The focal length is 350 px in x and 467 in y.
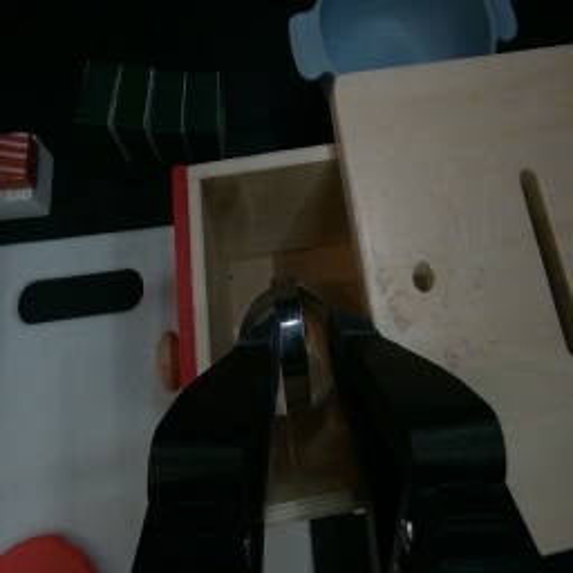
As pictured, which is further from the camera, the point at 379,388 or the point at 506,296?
the point at 506,296

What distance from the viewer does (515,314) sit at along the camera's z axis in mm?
130

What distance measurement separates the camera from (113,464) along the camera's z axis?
0.713ft

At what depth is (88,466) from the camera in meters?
0.216

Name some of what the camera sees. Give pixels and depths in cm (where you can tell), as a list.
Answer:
- wooden box [446,202]: 13.8 cm
- blue-grey bowl [399,27]: 27.2 cm
- round metal cutter [292,314]

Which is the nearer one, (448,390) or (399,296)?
(448,390)

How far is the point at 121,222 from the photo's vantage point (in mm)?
250

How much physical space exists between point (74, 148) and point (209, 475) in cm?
25.8

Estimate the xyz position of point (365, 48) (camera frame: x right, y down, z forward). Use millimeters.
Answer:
(62, -139, 270)

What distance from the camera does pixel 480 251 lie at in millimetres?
135

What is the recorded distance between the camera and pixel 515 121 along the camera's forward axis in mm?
147

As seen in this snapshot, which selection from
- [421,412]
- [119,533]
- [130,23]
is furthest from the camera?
[130,23]

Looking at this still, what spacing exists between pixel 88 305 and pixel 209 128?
121mm

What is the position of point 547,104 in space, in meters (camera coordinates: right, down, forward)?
(0.113, -0.059, 0.150)

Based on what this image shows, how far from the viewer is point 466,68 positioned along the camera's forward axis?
0.497 feet

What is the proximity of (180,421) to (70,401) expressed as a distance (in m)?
0.191

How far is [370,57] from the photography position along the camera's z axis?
270mm
